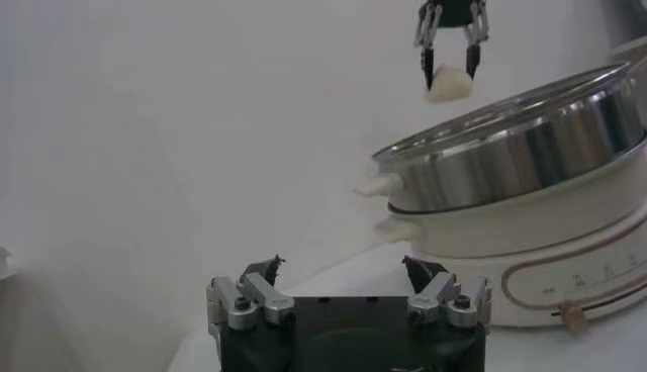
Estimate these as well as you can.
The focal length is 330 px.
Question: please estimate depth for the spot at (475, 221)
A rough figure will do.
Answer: 312 millimetres

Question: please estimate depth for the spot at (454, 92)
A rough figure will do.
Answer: 489 millimetres

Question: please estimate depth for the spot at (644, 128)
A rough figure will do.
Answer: 301 millimetres

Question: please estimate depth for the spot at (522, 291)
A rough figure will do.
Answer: 306 millimetres

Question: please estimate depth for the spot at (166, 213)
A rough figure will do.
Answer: 634 millimetres

